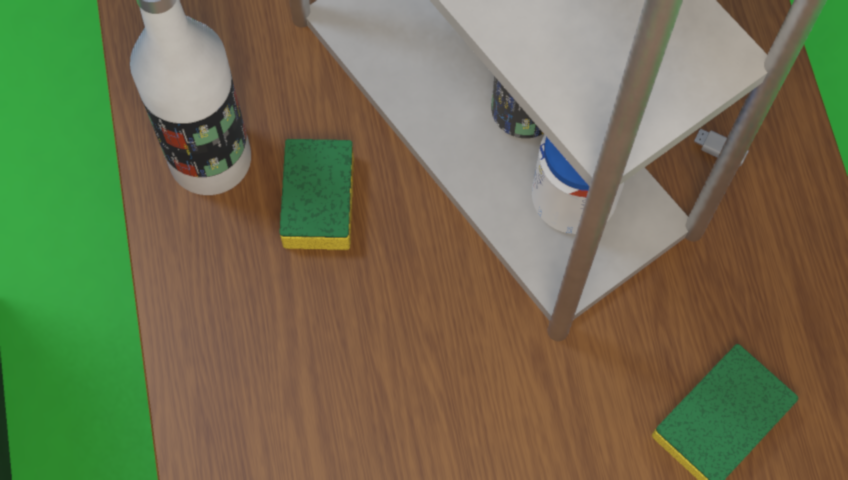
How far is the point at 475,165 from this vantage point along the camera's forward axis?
127.4cm

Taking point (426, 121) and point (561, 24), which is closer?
point (561, 24)

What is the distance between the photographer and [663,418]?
47.49 inches

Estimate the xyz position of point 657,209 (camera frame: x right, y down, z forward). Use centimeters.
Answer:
(20.9, -2.7, 125.9)

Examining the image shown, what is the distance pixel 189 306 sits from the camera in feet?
4.068

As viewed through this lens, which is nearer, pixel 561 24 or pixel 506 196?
pixel 561 24

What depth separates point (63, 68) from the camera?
226.1 cm

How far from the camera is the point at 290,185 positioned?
1243 millimetres

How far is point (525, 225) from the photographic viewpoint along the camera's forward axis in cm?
125.3

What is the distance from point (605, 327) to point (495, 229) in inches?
5.12

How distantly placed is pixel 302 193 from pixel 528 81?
334 millimetres

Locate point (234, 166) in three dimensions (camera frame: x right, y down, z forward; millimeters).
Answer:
(-168, -65, 1249)

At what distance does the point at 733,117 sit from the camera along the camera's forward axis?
4.296 ft

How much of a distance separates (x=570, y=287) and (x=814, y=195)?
31.3 centimetres

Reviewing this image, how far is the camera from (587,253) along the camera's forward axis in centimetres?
102.5

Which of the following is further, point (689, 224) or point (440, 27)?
point (440, 27)

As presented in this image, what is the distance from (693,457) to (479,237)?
0.271 m
